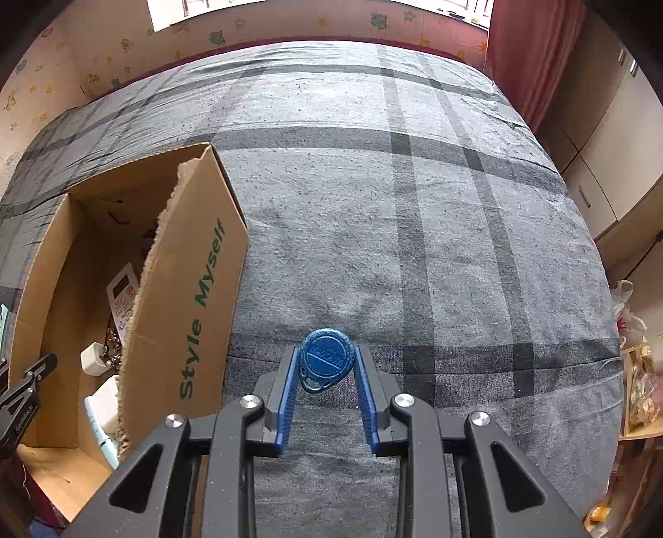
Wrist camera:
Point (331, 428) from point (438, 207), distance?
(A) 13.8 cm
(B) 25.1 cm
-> (B)
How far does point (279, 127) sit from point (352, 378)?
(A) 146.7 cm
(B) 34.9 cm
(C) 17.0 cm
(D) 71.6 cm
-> (B)
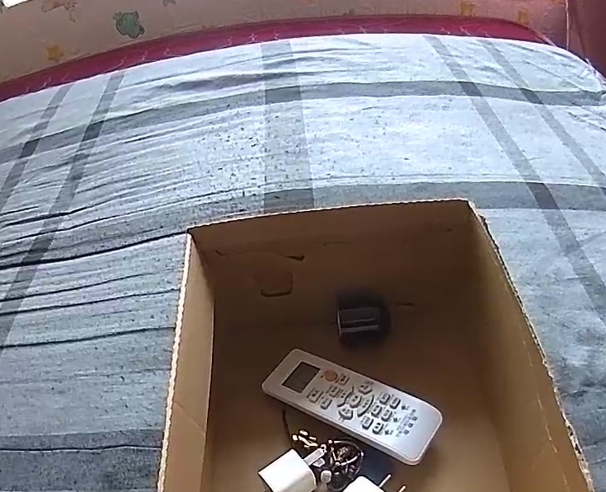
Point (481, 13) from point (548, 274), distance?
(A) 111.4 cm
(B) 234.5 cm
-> (A)
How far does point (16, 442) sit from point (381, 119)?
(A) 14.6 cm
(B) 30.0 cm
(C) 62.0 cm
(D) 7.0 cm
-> (C)
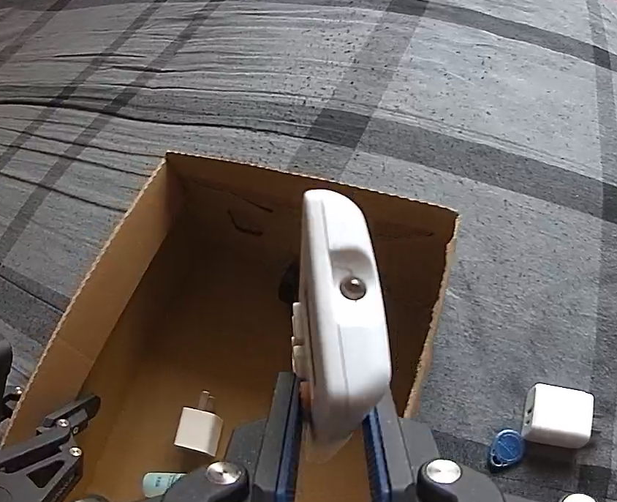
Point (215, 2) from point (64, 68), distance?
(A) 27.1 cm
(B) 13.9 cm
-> (A)
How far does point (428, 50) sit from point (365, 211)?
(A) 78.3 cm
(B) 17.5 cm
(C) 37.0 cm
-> (C)
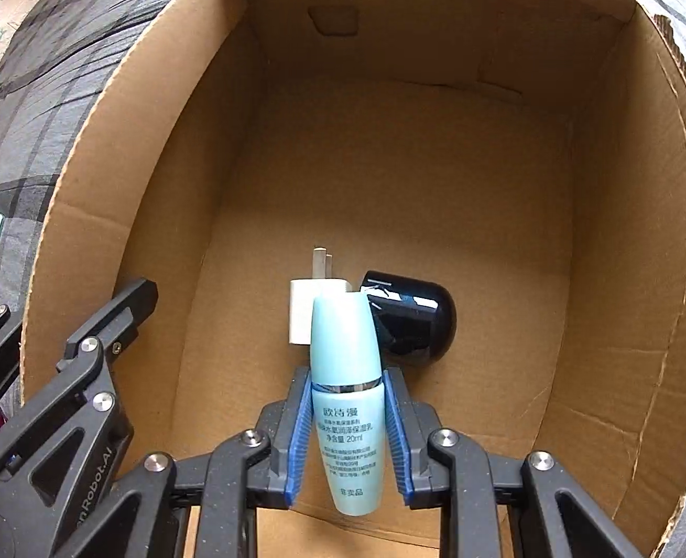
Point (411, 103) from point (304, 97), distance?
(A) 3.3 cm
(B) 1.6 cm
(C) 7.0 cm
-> (C)
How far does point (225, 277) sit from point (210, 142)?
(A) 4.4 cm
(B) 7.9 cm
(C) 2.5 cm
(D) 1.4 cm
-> (B)
